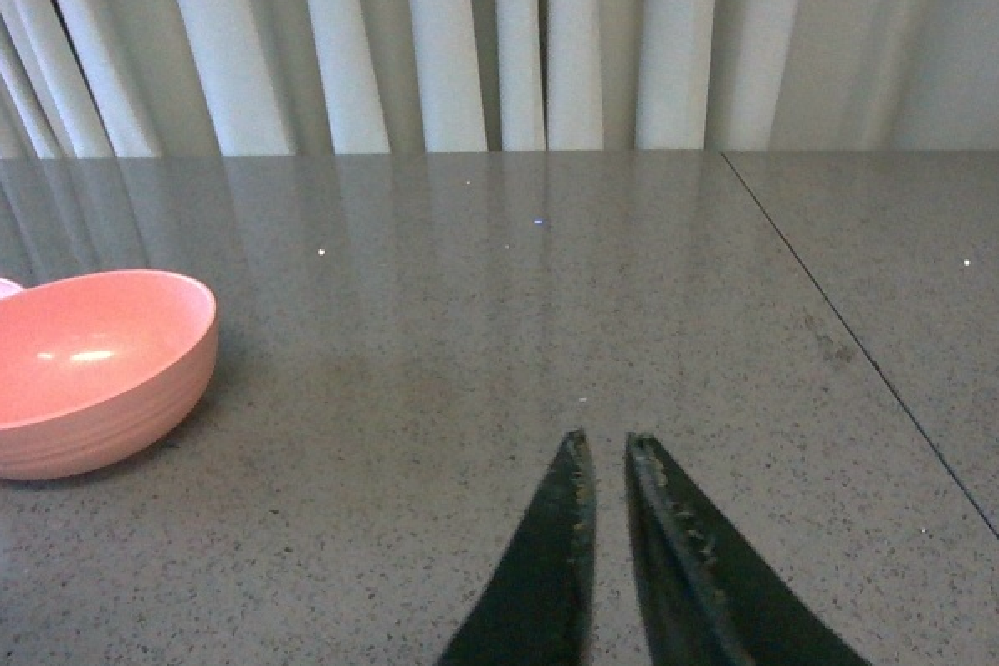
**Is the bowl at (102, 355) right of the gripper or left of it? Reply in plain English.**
In the photo, the bowl at (102, 355) is found to the left of the gripper.

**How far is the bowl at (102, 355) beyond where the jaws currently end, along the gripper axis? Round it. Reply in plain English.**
The fingertips would draw level with the bowl at (102, 355) after a forward move of 24 cm.

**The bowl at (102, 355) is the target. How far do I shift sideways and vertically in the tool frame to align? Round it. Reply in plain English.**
To line the gripper up with the bowl at (102, 355) in its own frame, it should move 26 cm left and 15 cm down.

